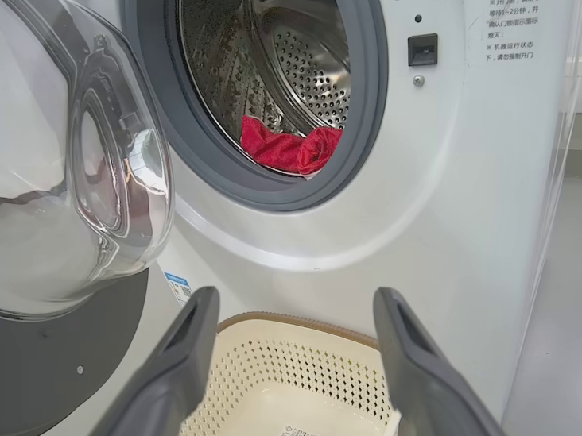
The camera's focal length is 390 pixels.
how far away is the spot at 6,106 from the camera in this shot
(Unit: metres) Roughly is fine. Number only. 0.26
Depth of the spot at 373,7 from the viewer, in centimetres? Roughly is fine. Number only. 30
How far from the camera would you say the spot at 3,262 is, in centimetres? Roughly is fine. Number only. 25
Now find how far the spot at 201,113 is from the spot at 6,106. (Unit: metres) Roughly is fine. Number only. 0.31
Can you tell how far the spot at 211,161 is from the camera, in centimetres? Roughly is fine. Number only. 52
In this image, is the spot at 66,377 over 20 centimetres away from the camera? Yes.
